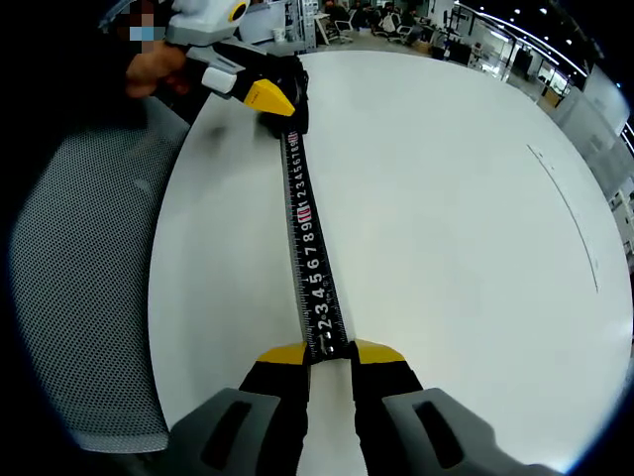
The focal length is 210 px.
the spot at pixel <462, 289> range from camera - 13.4 cm
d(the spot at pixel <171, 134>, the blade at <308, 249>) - 30.0 cm
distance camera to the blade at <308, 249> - 14.2 cm
